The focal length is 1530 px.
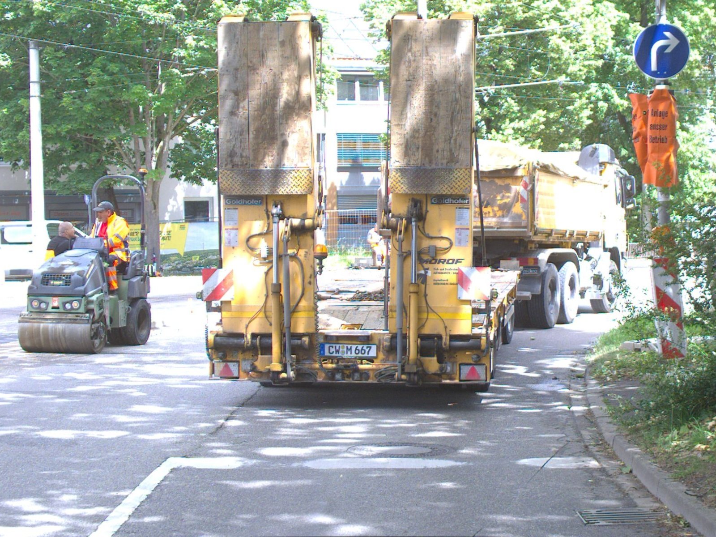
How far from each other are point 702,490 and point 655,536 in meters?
0.88

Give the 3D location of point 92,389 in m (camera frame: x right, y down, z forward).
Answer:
(-2.69, 1.23, 15.59)

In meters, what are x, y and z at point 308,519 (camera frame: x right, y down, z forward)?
(-0.28, 1.39, 8.53)

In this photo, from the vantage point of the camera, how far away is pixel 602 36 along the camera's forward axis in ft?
184

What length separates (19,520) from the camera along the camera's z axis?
334 inches

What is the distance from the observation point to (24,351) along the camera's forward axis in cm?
2000

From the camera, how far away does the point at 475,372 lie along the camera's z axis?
13.3m

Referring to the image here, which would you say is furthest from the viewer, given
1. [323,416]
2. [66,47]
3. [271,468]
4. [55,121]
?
[66,47]

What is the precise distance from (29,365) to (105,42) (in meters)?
28.9

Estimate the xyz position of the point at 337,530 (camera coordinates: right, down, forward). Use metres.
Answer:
(-0.11, 1.40, 8.26)

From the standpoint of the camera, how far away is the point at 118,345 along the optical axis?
20.3 m

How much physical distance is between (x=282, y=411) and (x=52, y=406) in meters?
2.15

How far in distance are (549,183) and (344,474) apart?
47.1ft

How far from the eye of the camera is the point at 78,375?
671 inches

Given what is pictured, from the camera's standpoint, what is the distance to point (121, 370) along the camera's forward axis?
17727 mm

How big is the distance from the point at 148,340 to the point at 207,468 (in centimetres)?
1079

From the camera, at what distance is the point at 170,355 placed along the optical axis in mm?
19842

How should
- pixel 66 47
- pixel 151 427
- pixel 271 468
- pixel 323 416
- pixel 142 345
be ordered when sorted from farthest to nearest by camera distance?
pixel 66 47
pixel 142 345
pixel 323 416
pixel 151 427
pixel 271 468

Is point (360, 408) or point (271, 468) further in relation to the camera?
point (360, 408)

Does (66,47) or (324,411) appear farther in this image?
(66,47)

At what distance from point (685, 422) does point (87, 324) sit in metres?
10.9

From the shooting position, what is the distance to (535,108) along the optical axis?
5534 cm

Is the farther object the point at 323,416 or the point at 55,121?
the point at 55,121
